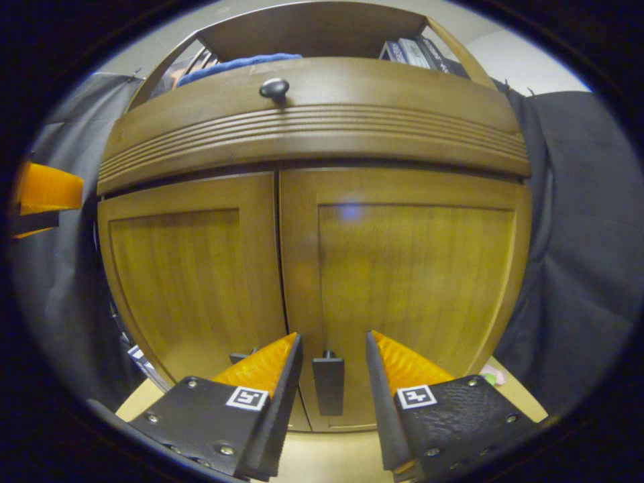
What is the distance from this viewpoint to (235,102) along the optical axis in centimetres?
14.3

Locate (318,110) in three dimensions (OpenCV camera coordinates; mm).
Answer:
(-4, -122, 145)

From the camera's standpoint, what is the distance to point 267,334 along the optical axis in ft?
0.614

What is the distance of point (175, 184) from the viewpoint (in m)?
0.161

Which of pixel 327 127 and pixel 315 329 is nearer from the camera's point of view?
pixel 327 127

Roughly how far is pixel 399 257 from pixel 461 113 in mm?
176

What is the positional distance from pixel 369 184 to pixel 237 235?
0.119m

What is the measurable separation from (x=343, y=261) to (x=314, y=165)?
9.2 centimetres

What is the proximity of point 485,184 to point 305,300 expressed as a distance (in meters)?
0.210

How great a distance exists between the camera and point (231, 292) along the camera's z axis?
0.183 metres

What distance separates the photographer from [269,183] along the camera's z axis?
16.3 centimetres

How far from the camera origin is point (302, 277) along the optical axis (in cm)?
17.5

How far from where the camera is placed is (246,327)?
0.190 m

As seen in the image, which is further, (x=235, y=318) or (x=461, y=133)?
(x=235, y=318)

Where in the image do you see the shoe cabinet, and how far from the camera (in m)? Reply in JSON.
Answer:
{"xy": [312, 202], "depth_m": 0.164}

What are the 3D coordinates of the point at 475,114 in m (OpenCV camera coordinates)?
(0.153, -0.150, 0.138)

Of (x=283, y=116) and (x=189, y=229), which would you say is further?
(x=189, y=229)

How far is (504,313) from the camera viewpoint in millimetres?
184
